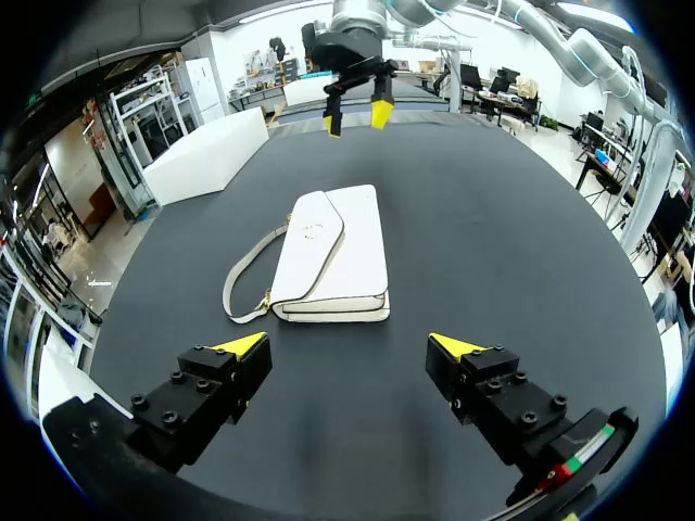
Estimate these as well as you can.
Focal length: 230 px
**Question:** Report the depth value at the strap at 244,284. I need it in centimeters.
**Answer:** 32.7 cm

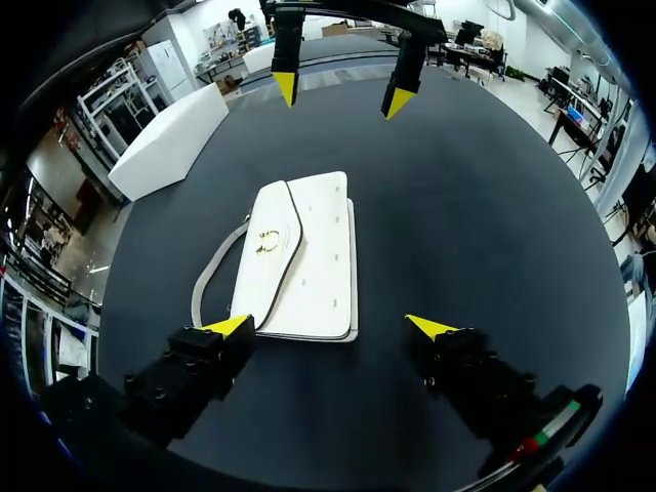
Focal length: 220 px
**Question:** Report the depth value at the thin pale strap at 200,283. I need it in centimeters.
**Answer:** 28.9 cm

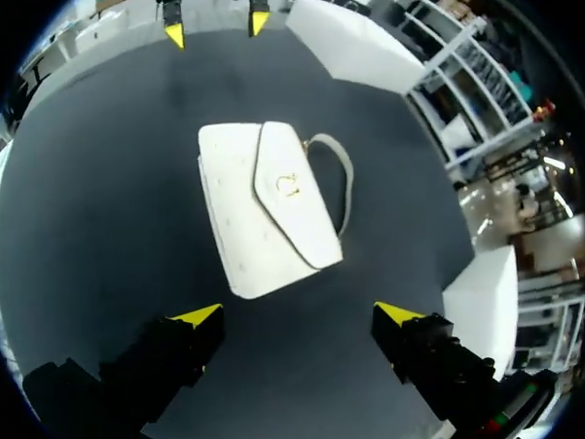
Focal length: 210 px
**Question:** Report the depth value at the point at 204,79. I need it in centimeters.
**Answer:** 30.6 cm

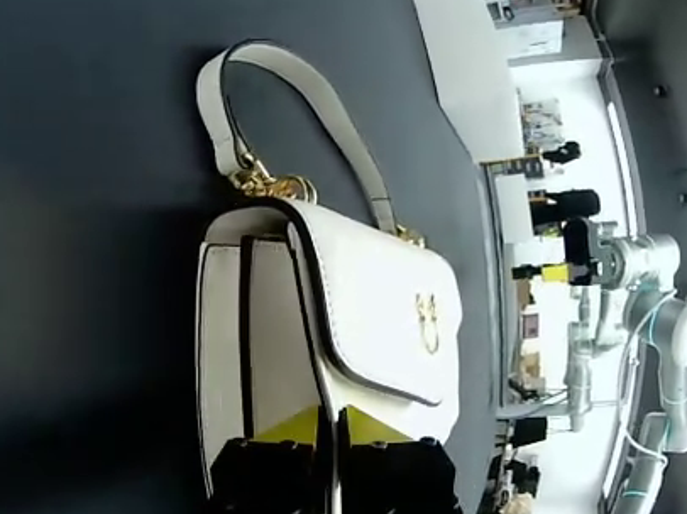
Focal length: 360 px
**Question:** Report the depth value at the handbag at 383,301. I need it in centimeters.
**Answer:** 13.8 cm

